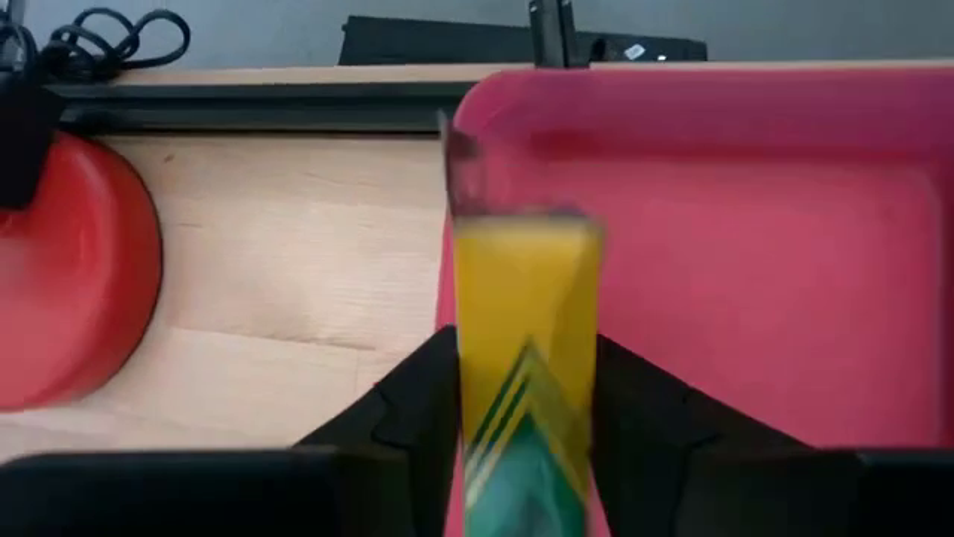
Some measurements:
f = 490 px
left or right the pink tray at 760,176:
right
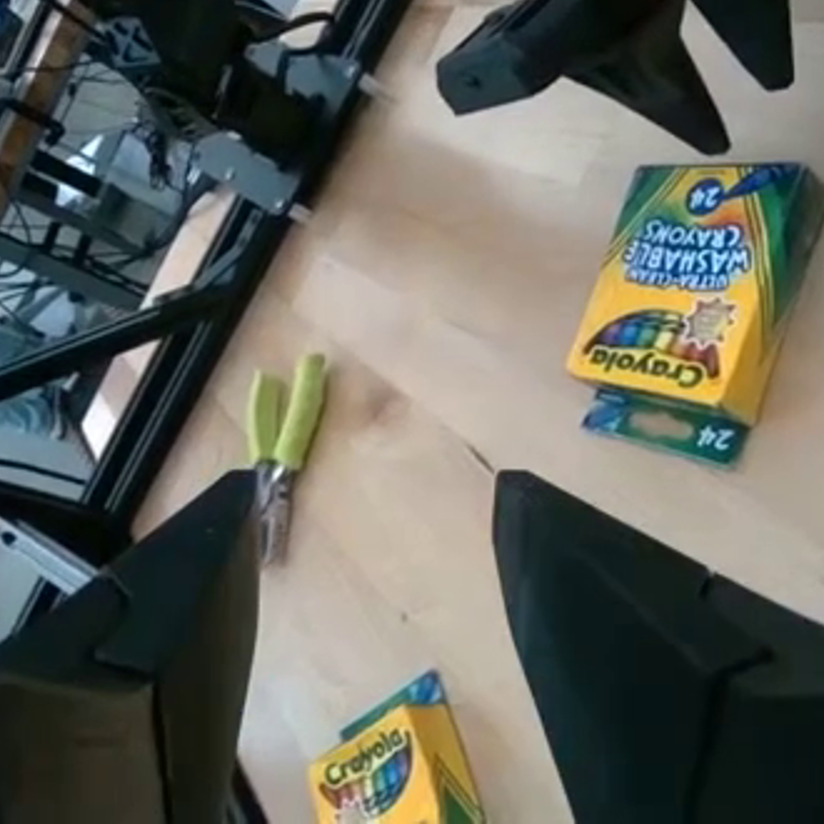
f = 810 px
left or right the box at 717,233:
right
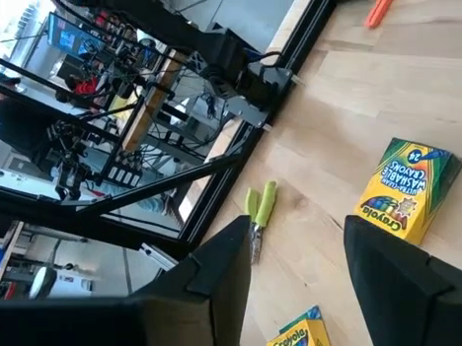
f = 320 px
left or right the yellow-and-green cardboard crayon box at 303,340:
right
